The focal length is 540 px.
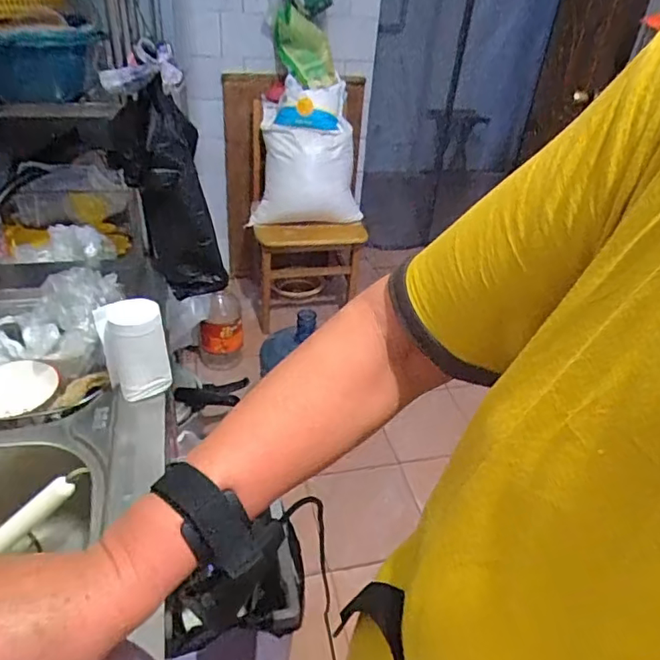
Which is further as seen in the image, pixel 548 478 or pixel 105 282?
pixel 105 282

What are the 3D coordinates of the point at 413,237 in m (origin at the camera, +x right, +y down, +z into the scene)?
(0.430, -0.475, 2.767)

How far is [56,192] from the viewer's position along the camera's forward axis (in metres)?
1.05

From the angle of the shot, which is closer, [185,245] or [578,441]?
[578,441]

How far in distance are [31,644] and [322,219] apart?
5.866 feet

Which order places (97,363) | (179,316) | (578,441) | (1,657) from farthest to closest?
(179,316) > (97,363) > (1,657) > (578,441)

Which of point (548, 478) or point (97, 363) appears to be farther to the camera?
point (97, 363)

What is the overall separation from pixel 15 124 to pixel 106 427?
1.761 ft

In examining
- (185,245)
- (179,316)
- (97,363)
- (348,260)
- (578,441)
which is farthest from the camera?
(348,260)

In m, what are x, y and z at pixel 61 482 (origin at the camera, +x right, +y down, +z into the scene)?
(-0.322, 0.183, 0.643)

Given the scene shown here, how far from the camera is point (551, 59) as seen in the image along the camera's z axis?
2164 mm

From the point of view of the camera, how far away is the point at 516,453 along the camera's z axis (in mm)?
246

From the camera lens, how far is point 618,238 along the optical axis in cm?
22.9

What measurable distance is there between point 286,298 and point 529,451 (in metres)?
1.92

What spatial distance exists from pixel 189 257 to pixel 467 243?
28.78 inches

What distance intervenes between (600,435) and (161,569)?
0.23m

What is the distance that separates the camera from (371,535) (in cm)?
137.0

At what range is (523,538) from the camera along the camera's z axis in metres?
0.23

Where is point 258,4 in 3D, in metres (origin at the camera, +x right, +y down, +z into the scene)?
(-0.234, -1.071, 1.763)

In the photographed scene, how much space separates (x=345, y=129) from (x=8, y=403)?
1439 mm

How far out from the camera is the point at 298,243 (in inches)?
71.12

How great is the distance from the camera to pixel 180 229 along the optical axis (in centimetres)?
93.3

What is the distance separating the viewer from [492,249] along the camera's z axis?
287mm
